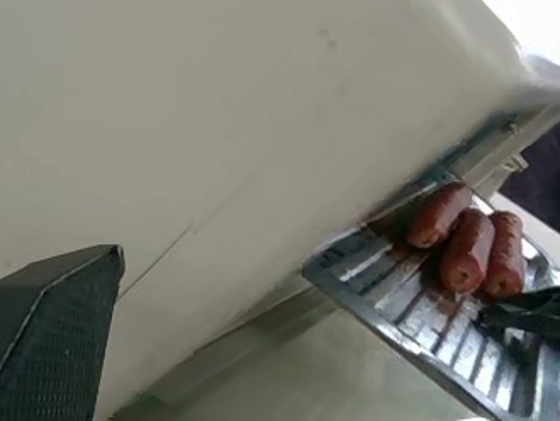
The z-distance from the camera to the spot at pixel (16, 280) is 8 cm.
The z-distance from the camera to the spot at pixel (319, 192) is 13 cm.
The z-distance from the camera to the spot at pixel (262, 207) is 13 cm.
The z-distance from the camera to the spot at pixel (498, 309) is 27 cm.
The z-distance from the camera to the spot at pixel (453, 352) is 22 cm.
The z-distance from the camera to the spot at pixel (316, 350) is 31 cm.
